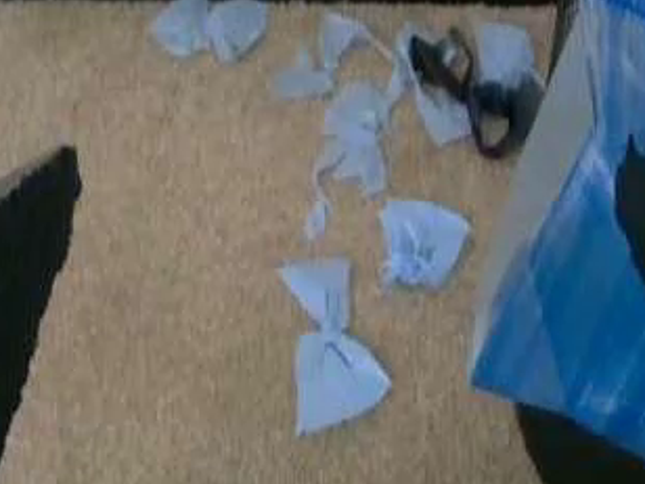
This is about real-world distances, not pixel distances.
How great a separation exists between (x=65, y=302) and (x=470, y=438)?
27.1cm

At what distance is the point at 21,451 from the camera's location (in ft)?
1.347

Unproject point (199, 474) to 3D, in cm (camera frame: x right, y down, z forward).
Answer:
(-7.2, 10.2, 40.5)

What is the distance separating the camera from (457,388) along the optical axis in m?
0.429

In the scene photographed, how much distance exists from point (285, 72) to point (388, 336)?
20.2cm

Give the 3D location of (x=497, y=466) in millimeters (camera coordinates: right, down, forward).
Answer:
(100, 96, 406)

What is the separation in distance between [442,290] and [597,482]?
0.434 feet

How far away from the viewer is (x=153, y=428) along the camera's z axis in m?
0.419

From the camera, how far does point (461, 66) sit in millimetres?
550

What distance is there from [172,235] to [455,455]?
0.222m

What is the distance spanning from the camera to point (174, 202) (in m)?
0.500

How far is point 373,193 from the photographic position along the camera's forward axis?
50.0cm

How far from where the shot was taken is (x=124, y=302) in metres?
0.460

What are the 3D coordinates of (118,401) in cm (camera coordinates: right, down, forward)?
(-12.8, 7.4, 42.7)

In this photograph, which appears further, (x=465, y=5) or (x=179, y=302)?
(x=465, y=5)

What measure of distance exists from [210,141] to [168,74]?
0.072 m

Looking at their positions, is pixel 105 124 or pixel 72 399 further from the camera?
pixel 105 124

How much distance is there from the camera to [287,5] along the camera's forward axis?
1.961 ft

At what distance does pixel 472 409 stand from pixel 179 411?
0.178m

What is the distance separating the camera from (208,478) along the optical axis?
40.4 centimetres
